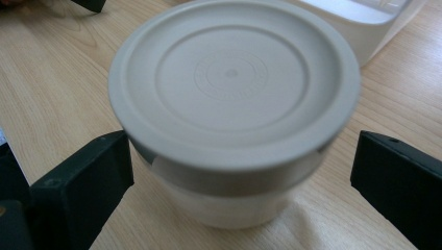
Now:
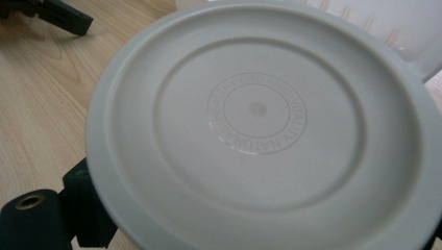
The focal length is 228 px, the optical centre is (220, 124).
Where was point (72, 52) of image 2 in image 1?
[89, 25]
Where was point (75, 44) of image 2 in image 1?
[92, 19]
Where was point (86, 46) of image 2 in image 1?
[101, 20]
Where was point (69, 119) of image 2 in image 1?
[88, 75]
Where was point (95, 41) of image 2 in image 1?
[110, 16]
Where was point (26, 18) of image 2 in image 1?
[48, 1]
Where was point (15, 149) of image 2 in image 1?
[42, 100]
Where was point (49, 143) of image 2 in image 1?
[71, 94]
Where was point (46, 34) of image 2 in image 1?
[66, 13]
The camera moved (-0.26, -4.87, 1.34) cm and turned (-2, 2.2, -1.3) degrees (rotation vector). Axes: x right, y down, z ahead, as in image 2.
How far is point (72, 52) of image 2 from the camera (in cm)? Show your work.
Same point in image 1: (89, 25)
Lens distortion: small
Without the rotation = (89, 25) rotated by (2, -2.2, 1.3) degrees = (77, 10)
Parallax in y = 10 - 52 = -42 px
Pixels from centre = 10 - 124 = -114 px
Depth = (focal length * move down - pixels from centre * move ahead) / parallax = (228 * (-4.87) - (-114) * 1.34) / (-42) = (-1110.36 - (-152.76)) / (-42) = -957.6 / (-42) = 22.8 cm
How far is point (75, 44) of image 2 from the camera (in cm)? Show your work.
Same point in image 1: (92, 19)
Lens distortion: small
Without the rotation = (92, 19) rotated by (2, -2.2, 1.3) degrees = (80, 4)
Parallax in y = 4 - 44 = -40 px
Pixels from centre = 4 - 124 = -120 px
Depth = (focal length * move down - pixels from centre * move ahead) / parallax = (228 * (-4.87) - (-120) * 1.34) / (-40) = (-1110.36 - (-160.8)) / (-40) = -949.56 / (-40) = 23.7 cm
